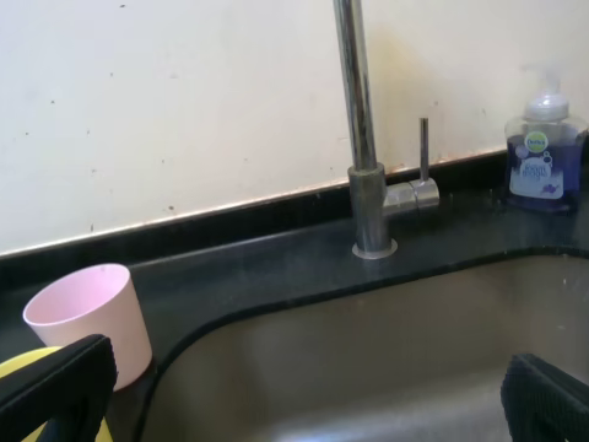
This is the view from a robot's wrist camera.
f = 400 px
The point at (528, 346) vs the point at (174, 270), which is nearer the lens?
Answer:
point at (528, 346)
What's the distance from my viewpoint to the point at (563, 407) (meters)?
Answer:
0.07
Tell me the distance from the viewpoint to the point at (309, 21). In meters, please.
Answer:
0.43
